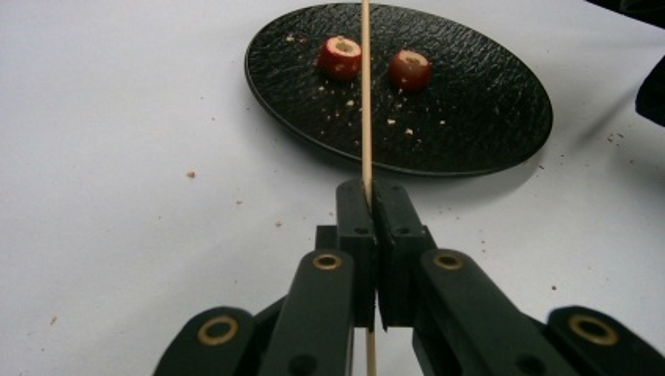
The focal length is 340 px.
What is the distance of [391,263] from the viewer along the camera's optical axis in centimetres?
7.6

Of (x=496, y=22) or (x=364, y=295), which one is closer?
(x=364, y=295)

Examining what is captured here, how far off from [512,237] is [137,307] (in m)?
0.178

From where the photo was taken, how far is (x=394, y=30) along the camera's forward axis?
29.1 centimetres

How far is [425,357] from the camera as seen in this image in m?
0.071

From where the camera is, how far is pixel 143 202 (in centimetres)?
16.6

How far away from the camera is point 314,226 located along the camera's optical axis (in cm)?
16.8

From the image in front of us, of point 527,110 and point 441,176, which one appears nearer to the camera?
point 441,176

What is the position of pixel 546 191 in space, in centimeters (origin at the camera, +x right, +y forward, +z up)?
(12.8, 20.3, -0.2)

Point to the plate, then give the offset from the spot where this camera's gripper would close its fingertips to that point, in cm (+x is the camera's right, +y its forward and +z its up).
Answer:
(471,118), offset (8.2, 11.2, 5.4)

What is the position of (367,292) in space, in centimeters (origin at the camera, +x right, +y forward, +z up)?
(0.8, 7.9, -2.4)

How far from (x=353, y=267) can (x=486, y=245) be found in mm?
127

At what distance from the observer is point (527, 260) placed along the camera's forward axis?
0.168 meters

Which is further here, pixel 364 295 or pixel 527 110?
pixel 527 110

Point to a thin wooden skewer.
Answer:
(364, 94)

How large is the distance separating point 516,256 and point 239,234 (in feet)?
0.450

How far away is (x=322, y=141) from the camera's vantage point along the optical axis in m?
0.176

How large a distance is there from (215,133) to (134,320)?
0.111 m

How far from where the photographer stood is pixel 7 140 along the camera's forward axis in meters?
0.183
